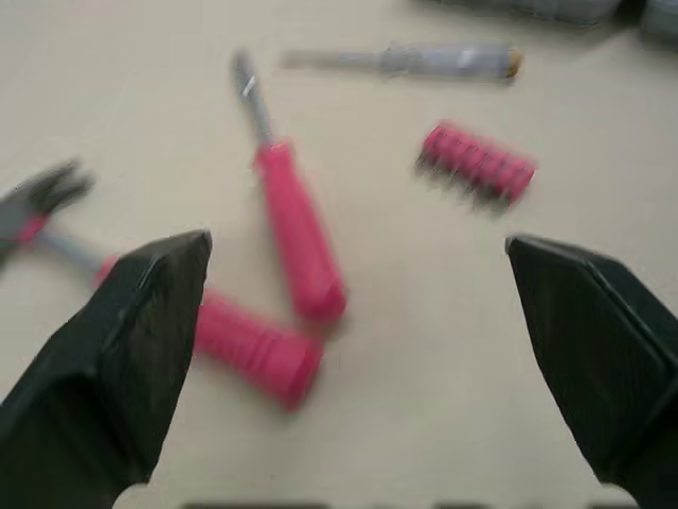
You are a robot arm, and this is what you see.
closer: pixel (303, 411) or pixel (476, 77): pixel (303, 411)
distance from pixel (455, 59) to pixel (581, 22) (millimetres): 70
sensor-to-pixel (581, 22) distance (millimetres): 229
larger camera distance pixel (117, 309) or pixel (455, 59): pixel (455, 59)
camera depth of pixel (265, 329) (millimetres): 154
